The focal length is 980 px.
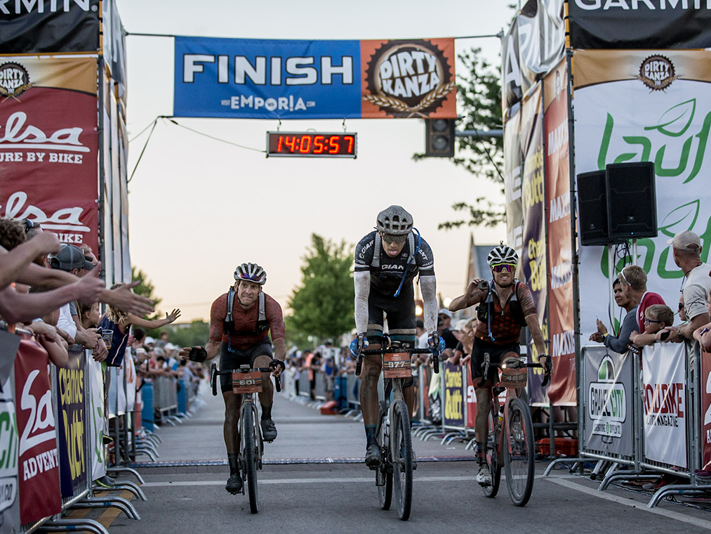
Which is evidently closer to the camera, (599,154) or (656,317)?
(656,317)

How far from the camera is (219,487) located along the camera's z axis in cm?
973

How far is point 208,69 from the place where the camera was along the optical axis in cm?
1772

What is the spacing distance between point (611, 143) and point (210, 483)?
261 inches

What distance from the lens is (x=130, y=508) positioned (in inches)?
301

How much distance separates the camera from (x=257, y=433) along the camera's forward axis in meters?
8.27

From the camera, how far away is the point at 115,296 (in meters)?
4.90

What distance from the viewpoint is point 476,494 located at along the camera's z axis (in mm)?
8803

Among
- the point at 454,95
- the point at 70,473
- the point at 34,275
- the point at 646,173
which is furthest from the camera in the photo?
the point at 454,95

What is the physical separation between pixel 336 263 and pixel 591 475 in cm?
6669

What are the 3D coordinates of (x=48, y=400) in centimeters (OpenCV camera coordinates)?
(-201, 88, 639)

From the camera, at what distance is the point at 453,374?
16.9m

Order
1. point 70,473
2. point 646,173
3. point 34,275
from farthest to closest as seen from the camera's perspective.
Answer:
1. point 646,173
2. point 70,473
3. point 34,275

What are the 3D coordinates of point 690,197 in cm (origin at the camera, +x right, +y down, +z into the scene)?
(427, -89, 1252)

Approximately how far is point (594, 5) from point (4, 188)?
8.27 m

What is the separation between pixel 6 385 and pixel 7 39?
9.82m

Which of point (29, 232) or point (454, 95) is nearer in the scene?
point (29, 232)

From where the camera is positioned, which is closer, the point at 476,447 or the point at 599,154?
the point at 476,447

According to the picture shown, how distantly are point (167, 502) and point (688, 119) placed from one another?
8.34 metres

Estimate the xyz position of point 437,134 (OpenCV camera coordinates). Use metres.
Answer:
(1.52, -2.45, 18.11)

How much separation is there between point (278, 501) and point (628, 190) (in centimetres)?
600

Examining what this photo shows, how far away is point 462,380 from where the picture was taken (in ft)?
53.3

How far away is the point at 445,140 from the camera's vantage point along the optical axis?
18130mm
